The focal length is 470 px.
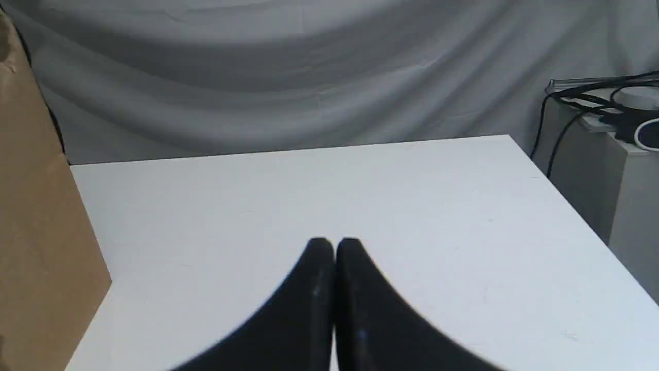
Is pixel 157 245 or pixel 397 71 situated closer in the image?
pixel 157 245

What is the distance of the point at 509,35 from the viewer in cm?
120.3

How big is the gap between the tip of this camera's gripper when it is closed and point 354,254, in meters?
0.02

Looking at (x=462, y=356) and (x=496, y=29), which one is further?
(x=496, y=29)

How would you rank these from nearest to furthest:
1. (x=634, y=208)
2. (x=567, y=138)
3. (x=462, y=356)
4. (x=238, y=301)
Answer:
1. (x=462, y=356)
2. (x=238, y=301)
3. (x=634, y=208)
4. (x=567, y=138)

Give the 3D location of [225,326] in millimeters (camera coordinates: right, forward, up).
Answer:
(-91, 396, -140)

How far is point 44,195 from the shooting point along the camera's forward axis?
35.5 centimetres

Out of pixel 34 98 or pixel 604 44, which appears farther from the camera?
pixel 604 44

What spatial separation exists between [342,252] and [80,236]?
0.37 metres

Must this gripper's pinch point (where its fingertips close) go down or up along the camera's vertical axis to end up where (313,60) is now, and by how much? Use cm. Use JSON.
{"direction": "up", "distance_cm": 27.9}

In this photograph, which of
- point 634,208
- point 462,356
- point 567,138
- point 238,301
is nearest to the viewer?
point 462,356

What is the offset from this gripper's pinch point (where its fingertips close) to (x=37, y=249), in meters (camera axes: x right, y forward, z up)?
(-0.217, 0.225, -0.036)

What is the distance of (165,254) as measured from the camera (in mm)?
492

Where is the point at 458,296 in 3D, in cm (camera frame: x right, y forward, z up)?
(10.9, 41.1, -11.9)

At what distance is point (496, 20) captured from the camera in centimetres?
117.3

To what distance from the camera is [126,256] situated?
49.3cm

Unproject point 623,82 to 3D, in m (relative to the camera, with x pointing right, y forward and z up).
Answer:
(0.754, 1.232, 0.199)

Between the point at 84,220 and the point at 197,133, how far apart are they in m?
0.88

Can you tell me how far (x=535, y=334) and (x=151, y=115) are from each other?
1.10 metres

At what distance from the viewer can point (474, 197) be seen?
550 mm

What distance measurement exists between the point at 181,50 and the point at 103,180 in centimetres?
57.9

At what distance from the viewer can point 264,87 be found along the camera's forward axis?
1211 millimetres

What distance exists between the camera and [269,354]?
0.06 m

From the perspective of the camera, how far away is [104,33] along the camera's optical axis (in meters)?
1.13

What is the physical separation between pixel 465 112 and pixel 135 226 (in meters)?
0.98

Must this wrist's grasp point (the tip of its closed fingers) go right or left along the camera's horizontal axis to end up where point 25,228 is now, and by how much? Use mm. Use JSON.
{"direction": "left", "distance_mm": 218}

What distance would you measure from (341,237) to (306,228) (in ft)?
0.14
